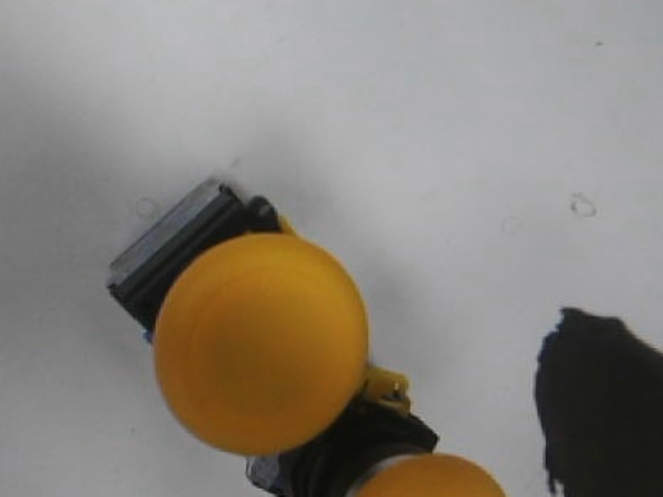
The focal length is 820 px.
which farther the spot at pixel x=461, y=278 or the spot at pixel x=235, y=211: The spot at pixel x=461, y=278.
the spot at pixel x=275, y=466 depth value: 208mm.
further back: the spot at pixel x=648, y=112 or the spot at pixel x=74, y=265: The spot at pixel x=648, y=112.
estimated 3D distance, the spot at pixel x=235, y=211 to the spot at pixel x=10, y=385: 74mm.
the spot at pixel x=461, y=412 z distance from camera: 246mm.
dist the spot at pixel x=461, y=278 to the spot at pixel x=648, y=112: 76mm.
range to the spot at pixel x=10, y=385: 204mm.
